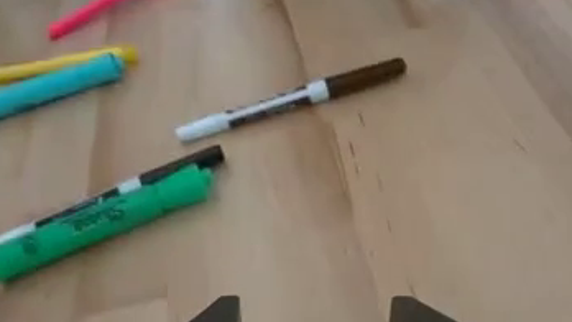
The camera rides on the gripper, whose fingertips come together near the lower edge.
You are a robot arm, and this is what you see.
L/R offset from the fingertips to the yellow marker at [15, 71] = 19.6 cm to the left.
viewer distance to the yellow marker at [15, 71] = 38.6 cm.
